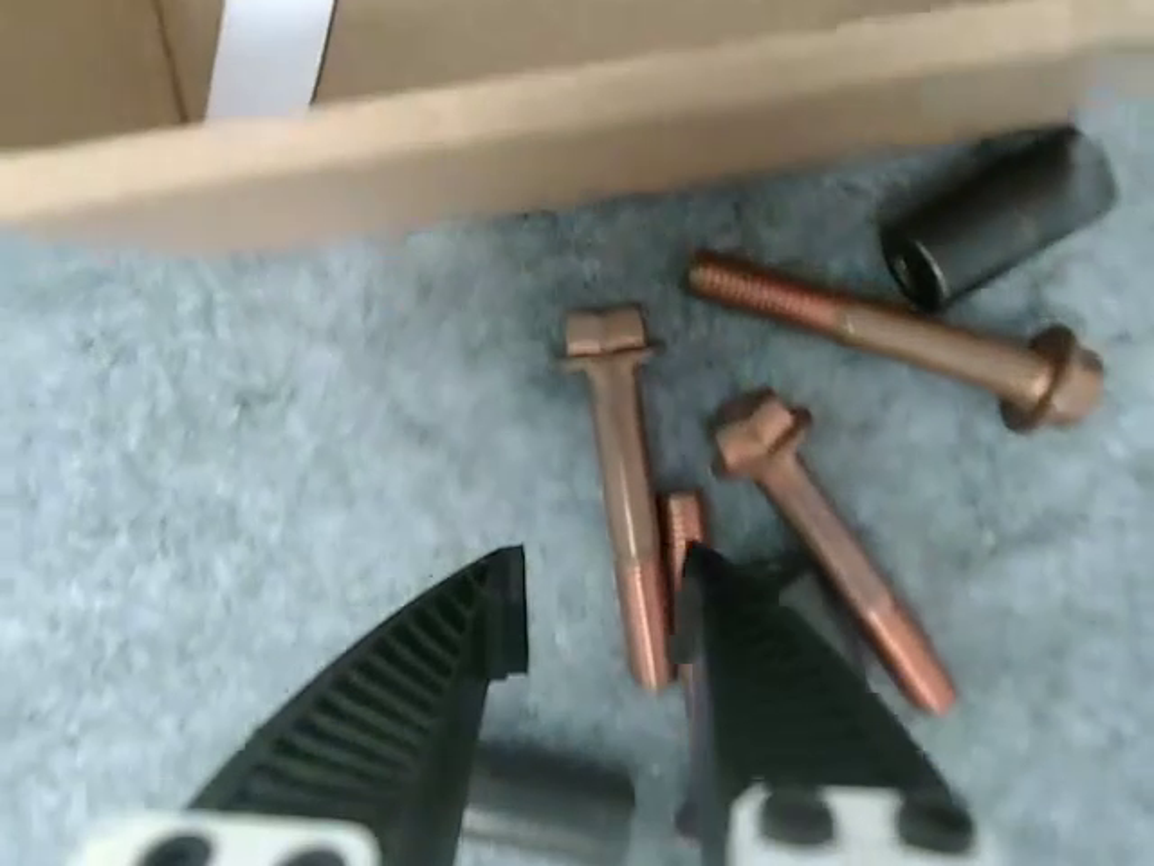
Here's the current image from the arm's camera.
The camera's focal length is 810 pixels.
> What's the distance to the black sleeve located at (1001, 206) from the camera position? (Unit: cm) A rough figure will do. Digits only.
14
> Before the grasp: does the black sleeve located at (1001, 206) fit within a 4 centimeters grip aperture?
yes
> Camera-to-copper bolt located at (622, 489) range? (Unit: cm) A rough figure will do. Digits only.
15
